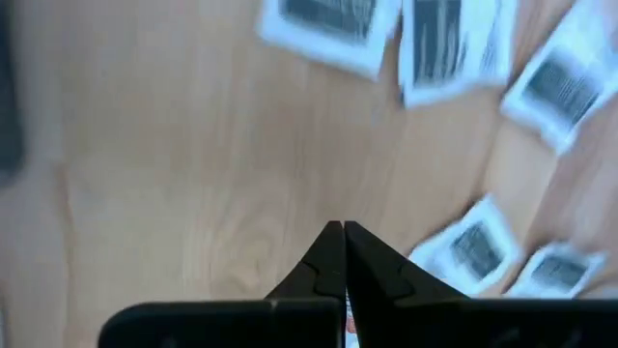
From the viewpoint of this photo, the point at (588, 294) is 19.8 cm away.
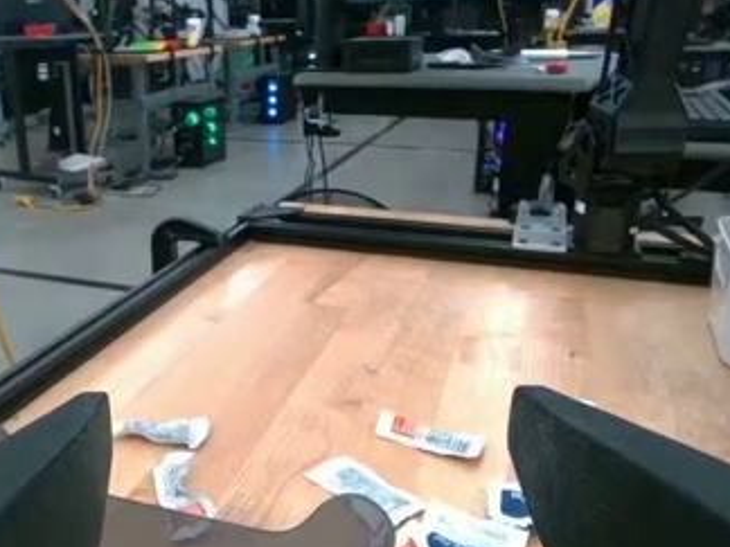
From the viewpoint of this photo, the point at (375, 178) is 379.5 cm away.
